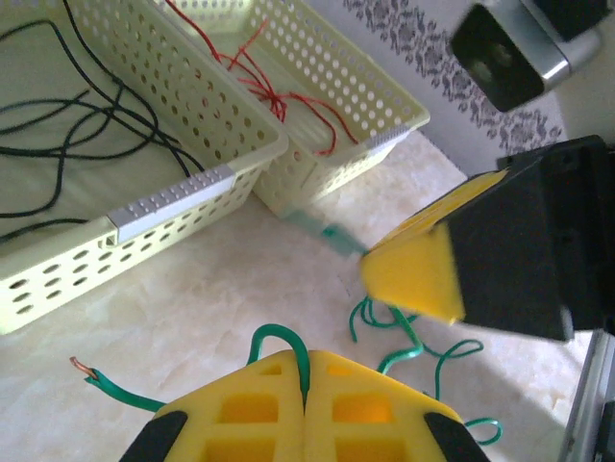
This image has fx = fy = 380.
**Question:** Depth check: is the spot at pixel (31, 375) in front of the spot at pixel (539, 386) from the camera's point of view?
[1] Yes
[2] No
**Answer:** 1

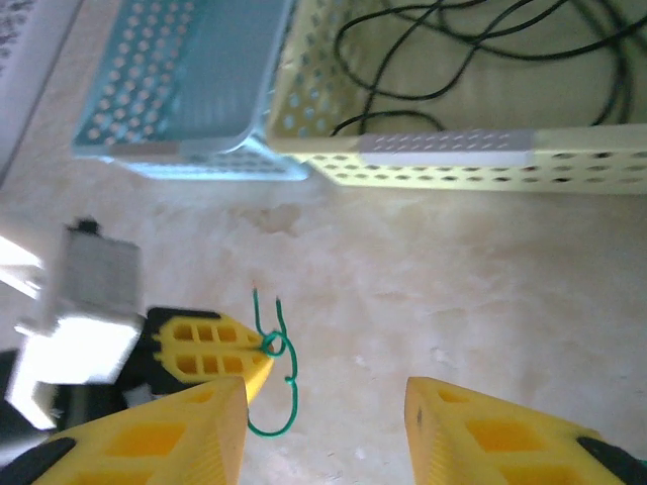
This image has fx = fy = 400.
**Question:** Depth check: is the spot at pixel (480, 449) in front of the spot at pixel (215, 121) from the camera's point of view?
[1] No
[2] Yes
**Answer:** 2

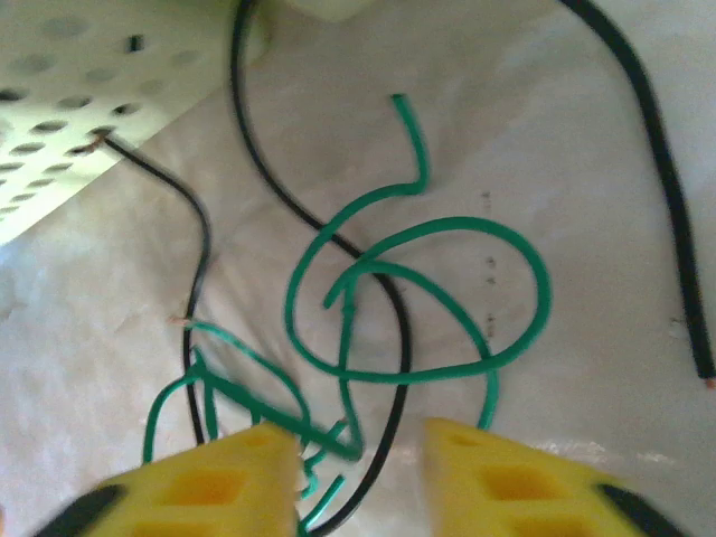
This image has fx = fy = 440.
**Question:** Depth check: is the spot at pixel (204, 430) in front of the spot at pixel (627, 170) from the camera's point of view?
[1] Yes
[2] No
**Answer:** 2

